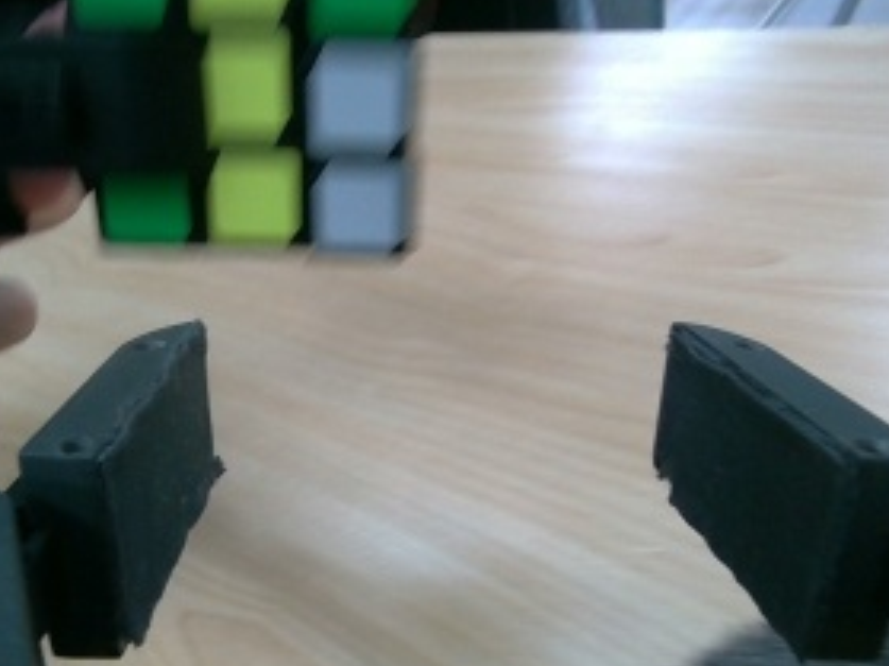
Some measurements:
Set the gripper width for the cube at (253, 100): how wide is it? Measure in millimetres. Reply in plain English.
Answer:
roughly 14 mm
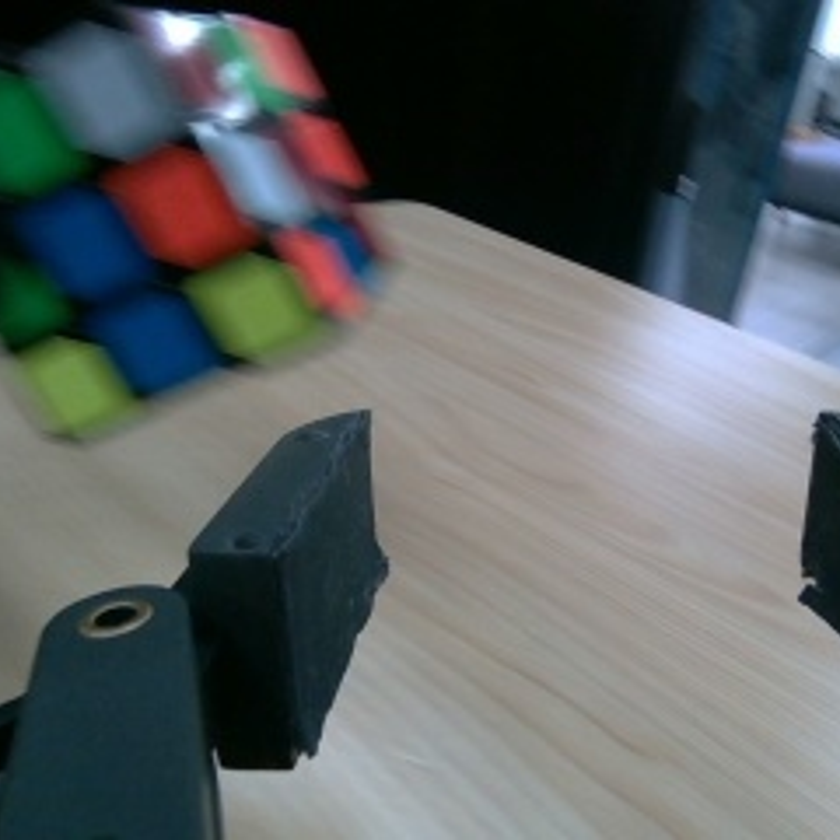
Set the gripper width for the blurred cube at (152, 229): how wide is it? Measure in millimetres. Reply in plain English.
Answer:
roughly 15 mm
